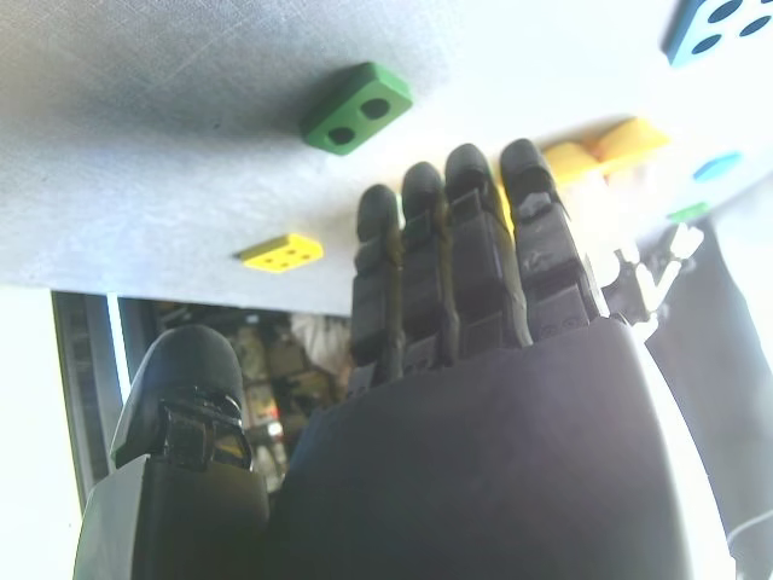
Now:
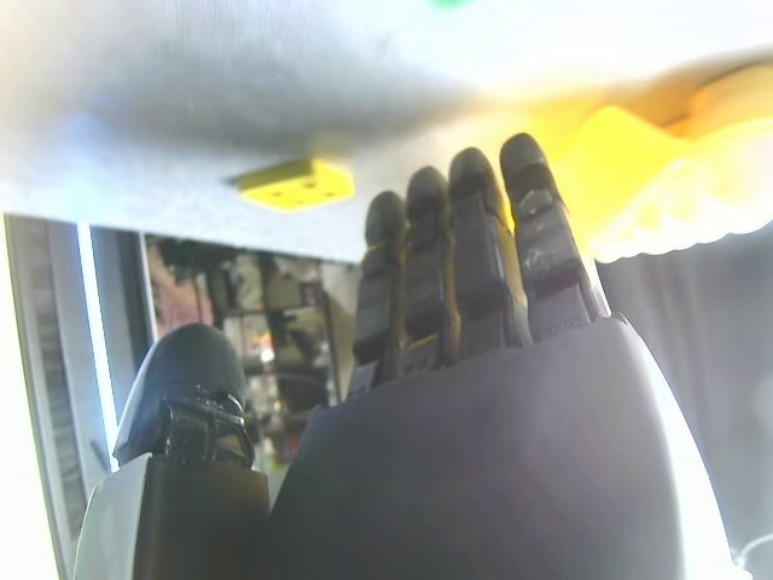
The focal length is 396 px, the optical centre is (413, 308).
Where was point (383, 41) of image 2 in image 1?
[321, 166]
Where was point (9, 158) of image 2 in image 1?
[95, 254]
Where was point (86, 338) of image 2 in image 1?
[118, 398]
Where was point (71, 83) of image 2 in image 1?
[145, 207]
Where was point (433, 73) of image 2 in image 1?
[356, 176]
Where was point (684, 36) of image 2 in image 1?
[507, 136]
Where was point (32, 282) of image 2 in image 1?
[74, 354]
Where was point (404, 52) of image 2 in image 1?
[335, 169]
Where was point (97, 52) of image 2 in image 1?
[163, 190]
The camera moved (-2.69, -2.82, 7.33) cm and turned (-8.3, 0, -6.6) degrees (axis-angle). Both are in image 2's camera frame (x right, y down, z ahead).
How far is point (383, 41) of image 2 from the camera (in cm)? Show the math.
In image 1: (321, 166)
Lens distortion: small
Without the rotation = (321, 166) rotated by (8.3, 0, 6.6) degrees = (336, 87)
Parallax in x = 336 − 383 = -47 px
Pixels from centre = 336 − 413 = -77 px
Depth = (focal length × move right − pixels from centre × move ahead) / parallax = (396 × (-2.69) − (-77) × 7.33) / (-47) = (-1065.24 − (-564.41)) / (-47) = -500.83 / (-47) = 10.7 cm
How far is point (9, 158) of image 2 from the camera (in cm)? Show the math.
In image 1: (95, 254)
Lens distortion: too large to triangulate
Estimated depth ≈ 13.1 cm
